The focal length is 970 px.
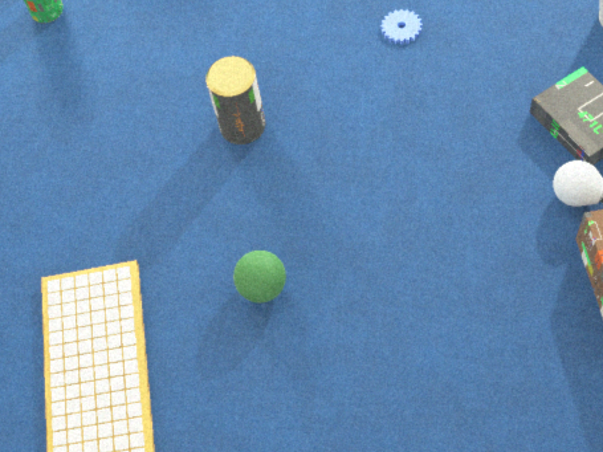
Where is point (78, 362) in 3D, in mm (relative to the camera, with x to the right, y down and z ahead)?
(-282, 173, 1210)

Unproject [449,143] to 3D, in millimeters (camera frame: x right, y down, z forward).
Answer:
(202, -112, 1335)

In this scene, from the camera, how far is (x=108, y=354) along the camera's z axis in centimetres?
121.2

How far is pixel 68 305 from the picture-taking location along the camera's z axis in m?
1.247

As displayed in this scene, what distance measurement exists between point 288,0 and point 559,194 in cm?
52.1

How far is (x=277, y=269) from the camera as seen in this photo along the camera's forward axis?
1.203m

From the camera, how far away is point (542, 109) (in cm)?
131.0

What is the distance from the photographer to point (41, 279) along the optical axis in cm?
127.5

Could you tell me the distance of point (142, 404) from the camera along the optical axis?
1.175 metres

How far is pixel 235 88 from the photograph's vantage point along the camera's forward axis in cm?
126.1

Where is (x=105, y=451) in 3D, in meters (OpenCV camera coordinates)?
(-0.235, 0.270, 1.148)

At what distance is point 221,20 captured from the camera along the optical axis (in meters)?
1.479

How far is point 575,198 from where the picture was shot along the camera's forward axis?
4.049 ft
